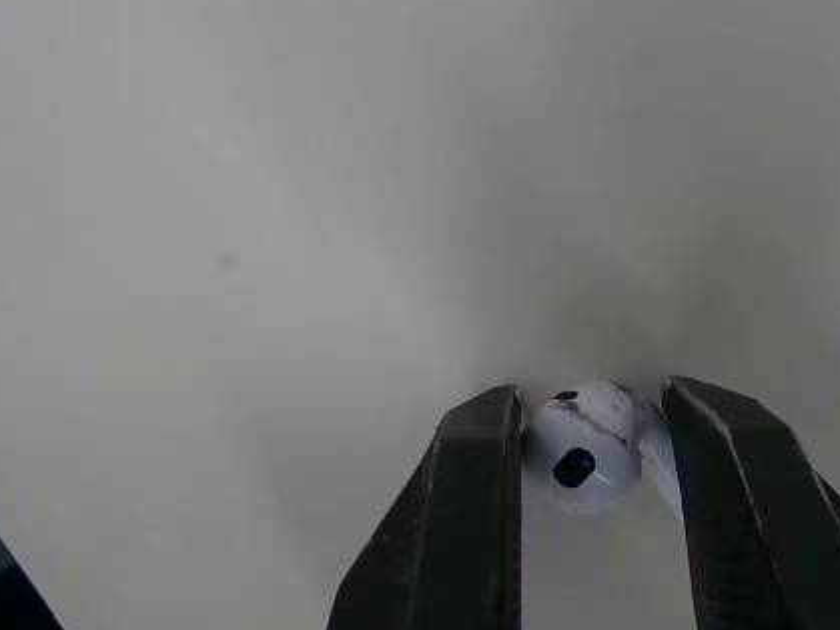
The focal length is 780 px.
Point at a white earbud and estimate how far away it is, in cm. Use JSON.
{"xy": [590, 438], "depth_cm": 9.5}
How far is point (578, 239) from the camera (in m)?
0.094
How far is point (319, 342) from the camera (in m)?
0.098
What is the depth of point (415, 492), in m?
0.075
